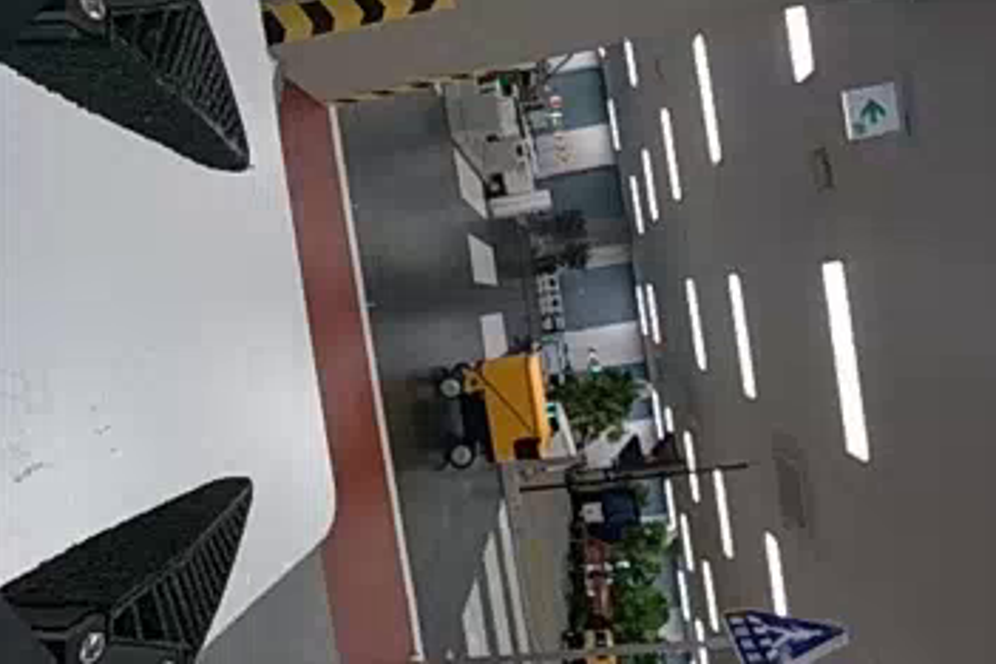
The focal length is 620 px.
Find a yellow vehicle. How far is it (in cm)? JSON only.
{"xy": [495, 387], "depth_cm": 440.6}
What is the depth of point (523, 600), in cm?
643.3
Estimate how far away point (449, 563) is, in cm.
415.7
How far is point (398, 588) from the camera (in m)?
3.248
